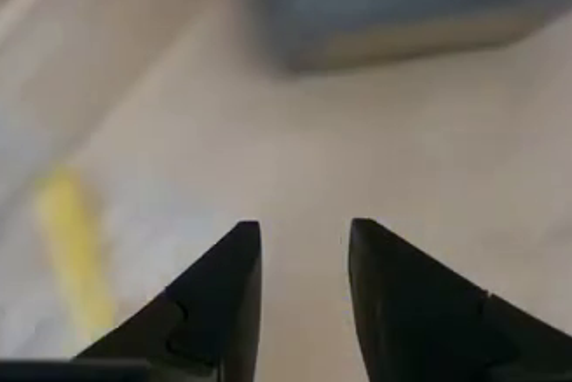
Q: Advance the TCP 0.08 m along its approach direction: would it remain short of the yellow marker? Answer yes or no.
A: yes
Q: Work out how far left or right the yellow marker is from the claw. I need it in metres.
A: left by 0.100 m
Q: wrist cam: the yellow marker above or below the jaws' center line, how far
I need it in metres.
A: down by 0.111 m
